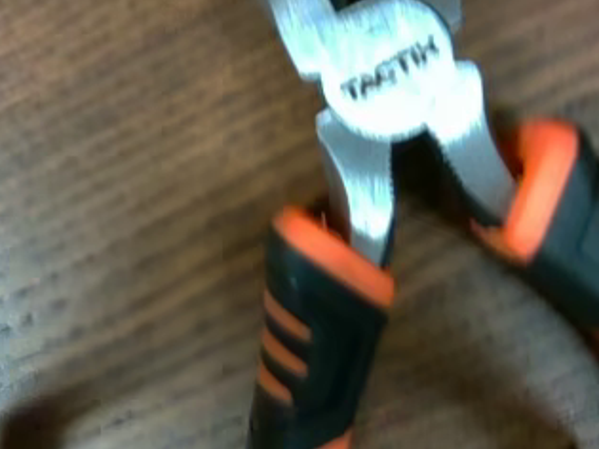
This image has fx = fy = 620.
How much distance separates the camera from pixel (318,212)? It's about 0.088 m away.
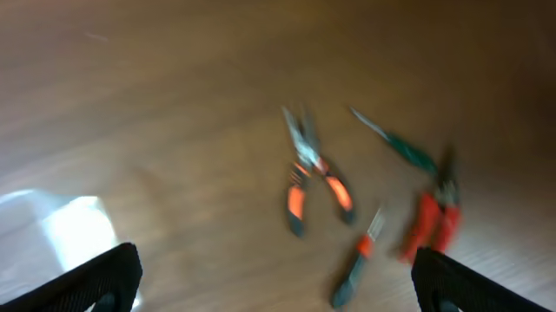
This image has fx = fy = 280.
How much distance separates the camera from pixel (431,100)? It's about 0.382 m away.
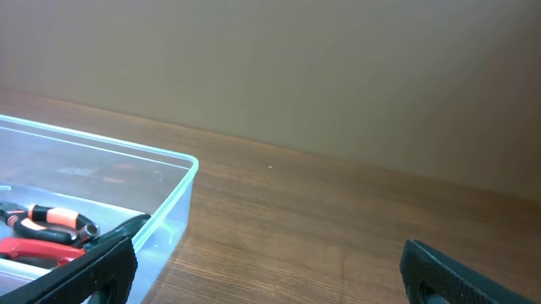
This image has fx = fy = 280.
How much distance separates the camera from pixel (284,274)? It's about 0.316 m away.
